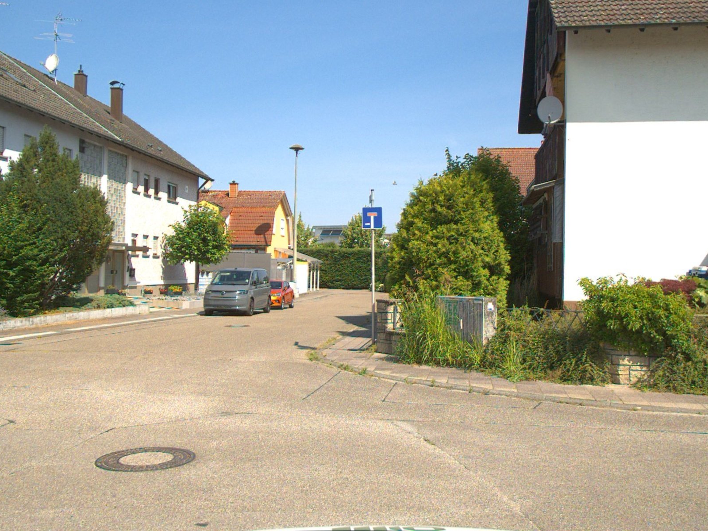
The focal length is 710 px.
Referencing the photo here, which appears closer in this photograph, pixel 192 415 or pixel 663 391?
pixel 192 415

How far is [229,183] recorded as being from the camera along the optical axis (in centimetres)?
6223

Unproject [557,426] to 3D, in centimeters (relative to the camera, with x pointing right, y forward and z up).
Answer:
(213, 748, -160)

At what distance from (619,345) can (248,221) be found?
168 feet

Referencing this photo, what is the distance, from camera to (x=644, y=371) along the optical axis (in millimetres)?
9812

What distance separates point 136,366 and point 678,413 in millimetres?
8004

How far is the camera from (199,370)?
37.7 feet

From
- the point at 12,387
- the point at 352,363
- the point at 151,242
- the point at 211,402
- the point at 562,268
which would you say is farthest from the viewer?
the point at 151,242

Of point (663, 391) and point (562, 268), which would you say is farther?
point (562, 268)

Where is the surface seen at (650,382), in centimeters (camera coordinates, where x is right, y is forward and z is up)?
(403, 974, -152)

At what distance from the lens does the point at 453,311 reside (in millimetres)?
12004

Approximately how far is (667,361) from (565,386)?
1.40 meters

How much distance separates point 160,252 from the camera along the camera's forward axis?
36.2 meters

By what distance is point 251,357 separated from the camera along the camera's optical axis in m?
13.5

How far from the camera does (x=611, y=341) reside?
32.8 ft

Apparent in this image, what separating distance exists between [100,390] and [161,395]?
990 millimetres

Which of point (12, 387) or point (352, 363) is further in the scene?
point (352, 363)

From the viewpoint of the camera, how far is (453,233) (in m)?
17.2

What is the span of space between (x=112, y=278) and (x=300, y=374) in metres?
22.3

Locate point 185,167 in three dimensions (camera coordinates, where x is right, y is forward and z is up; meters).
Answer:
(-8.92, 37.70, 4.91)

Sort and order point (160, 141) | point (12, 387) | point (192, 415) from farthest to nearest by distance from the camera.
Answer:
1. point (160, 141)
2. point (12, 387)
3. point (192, 415)

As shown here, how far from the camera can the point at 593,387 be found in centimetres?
958

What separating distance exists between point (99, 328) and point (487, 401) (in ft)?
48.4
